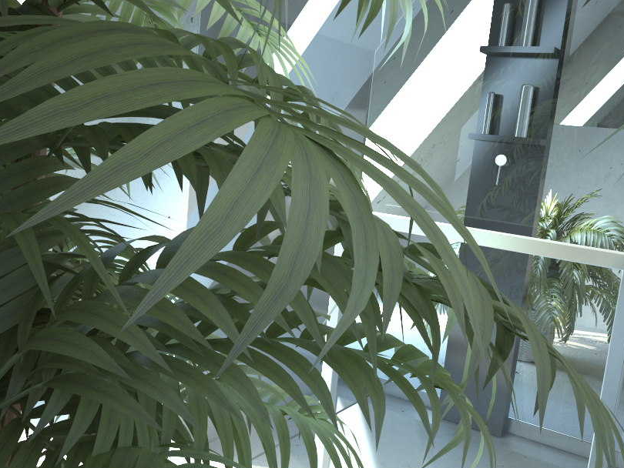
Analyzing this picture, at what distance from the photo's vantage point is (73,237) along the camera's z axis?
0.34 metres

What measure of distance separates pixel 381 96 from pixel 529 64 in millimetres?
343

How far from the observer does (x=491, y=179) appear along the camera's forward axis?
147cm

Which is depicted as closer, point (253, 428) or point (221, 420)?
point (221, 420)

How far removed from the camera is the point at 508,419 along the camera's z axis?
4.89 feet

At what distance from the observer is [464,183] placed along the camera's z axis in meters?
1.51

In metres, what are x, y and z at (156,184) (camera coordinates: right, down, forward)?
(-0.47, -0.15, 2.04)

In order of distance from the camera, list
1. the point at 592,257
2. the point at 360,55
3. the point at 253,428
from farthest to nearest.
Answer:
the point at 253,428
the point at 360,55
the point at 592,257

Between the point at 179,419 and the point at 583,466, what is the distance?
3.86 ft

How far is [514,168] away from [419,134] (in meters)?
0.23

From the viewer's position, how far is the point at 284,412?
58 centimetres

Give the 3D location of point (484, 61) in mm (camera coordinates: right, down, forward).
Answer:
(367, -367, 1469)

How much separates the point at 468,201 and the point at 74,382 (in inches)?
47.5

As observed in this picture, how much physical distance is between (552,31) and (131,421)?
4.04 feet

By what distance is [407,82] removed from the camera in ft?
5.15

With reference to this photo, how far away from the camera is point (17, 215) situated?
33 cm

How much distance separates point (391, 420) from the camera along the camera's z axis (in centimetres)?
165

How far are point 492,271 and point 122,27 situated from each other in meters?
1.35

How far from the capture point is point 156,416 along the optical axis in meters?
0.48

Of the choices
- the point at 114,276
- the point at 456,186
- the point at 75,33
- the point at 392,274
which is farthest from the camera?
the point at 456,186

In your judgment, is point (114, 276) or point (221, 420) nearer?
point (221, 420)

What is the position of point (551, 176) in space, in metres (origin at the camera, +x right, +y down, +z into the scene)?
(0.49, -0.12, 1.41)

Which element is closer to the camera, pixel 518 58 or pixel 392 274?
pixel 392 274
